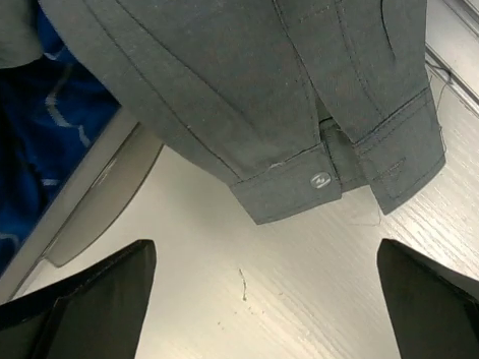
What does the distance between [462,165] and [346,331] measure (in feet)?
0.41

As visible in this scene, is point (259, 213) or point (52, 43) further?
point (259, 213)

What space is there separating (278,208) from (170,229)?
8.3 centimetres

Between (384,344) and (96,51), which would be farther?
(384,344)

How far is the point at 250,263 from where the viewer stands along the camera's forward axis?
0.25 meters

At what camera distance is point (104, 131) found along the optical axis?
175 millimetres

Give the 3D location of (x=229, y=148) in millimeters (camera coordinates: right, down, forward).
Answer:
(-4, -13, 179)

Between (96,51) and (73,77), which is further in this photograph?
(73,77)

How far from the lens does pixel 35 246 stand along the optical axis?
7.81 inches

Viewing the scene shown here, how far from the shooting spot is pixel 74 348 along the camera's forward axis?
0.09 metres

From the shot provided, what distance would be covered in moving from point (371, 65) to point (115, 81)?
10.3 cm

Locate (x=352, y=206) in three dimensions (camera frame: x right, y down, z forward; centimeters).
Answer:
(6.7, 1.6, 23.2)

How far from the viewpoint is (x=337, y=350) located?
250 millimetres

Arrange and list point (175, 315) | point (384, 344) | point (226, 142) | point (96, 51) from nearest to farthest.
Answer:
point (96, 51) → point (226, 142) → point (384, 344) → point (175, 315)

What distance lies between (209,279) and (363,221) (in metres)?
0.11

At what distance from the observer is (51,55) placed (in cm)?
16.7

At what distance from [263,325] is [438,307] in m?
0.18

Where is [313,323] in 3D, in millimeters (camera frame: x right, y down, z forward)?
(47, 94, 251)

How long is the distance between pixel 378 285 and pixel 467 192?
0.07 m

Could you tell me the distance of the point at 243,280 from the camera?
25.8 centimetres

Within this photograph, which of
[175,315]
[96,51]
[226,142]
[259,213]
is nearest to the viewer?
[96,51]

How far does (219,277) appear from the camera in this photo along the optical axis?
26.1cm

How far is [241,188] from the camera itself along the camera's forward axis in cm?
20.4
